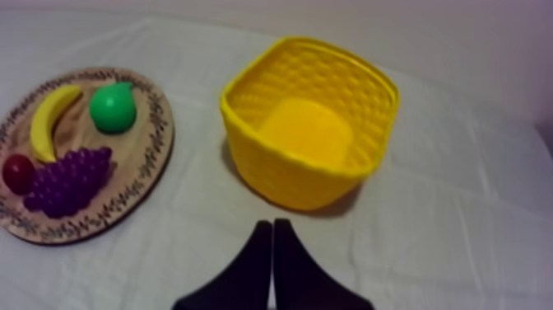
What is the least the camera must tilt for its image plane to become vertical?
51°
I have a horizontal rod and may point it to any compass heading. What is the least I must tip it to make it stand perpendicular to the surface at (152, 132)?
81°
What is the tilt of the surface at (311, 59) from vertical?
6°
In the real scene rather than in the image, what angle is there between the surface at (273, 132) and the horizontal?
3°
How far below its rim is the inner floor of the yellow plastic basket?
105 mm
